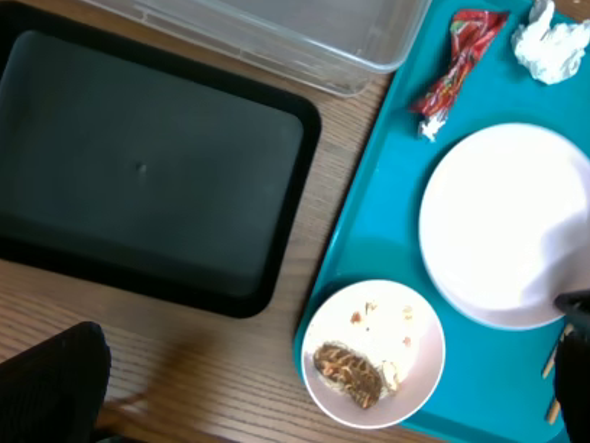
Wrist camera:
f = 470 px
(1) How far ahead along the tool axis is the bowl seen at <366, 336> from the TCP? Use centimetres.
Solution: approximately 23.9 centimetres
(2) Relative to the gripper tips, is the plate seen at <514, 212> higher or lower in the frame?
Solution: higher
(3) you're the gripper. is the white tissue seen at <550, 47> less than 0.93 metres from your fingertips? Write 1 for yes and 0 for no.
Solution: 1
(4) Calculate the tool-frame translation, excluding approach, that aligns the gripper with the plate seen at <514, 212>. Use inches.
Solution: 6.8 inches to the right, 5.9 inches down
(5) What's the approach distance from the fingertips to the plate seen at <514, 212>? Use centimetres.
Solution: approximately 32.2 centimetres
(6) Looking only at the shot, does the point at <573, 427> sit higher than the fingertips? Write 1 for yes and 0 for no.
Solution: 0
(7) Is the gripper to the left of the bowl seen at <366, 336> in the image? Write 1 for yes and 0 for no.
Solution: 1
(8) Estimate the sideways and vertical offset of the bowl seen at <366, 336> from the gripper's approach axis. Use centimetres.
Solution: 2.9 centimetres to the right, 22.8 centimetres down
